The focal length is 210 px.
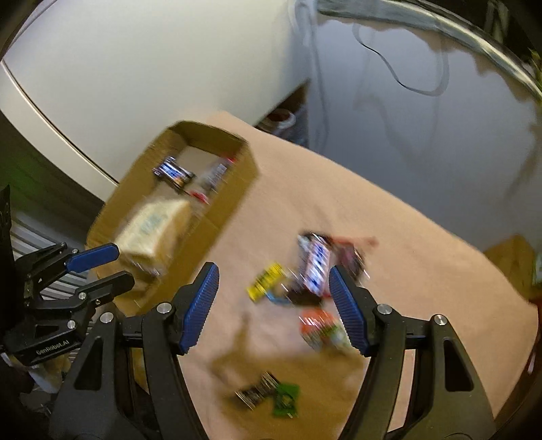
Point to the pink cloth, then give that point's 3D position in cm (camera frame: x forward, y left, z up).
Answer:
(389, 217), at (22.9, -14.3, -0.3)

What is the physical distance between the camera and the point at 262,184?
10.98 inches

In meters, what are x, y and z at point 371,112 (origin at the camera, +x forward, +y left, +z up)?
(0.538, -0.303, 0.315)

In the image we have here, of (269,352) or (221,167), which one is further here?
(221,167)

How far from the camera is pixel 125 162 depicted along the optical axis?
0.287 m

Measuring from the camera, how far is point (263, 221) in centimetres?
25.7

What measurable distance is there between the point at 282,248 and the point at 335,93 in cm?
57.4

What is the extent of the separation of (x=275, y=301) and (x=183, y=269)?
0.360ft

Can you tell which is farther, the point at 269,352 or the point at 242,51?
the point at 242,51

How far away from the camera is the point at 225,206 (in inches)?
9.57

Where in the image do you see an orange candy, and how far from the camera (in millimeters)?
(321,330), 177 millimeters

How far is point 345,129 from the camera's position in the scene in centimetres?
68.3

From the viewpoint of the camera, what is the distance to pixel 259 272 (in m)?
0.232

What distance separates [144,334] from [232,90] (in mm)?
463

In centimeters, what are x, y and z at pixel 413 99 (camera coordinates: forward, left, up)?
(39.6, -36.9, 30.4)

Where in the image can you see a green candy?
(286,399)

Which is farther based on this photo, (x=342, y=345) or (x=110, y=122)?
(x=110, y=122)

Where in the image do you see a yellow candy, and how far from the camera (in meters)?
(266,281), 0.211 meters

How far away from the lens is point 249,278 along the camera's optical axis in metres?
0.231

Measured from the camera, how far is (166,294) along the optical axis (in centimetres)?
20.6

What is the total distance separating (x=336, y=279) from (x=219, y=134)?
0.781 ft
